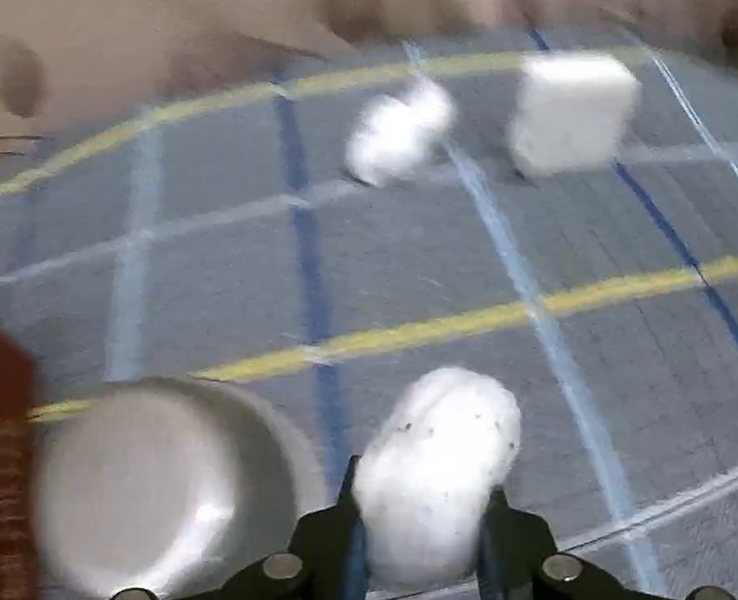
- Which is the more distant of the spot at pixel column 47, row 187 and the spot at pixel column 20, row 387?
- the spot at pixel column 47, row 187
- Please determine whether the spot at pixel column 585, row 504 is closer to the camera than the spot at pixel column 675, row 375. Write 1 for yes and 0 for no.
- 1
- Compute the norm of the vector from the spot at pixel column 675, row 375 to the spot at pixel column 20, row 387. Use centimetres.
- ~32.5cm
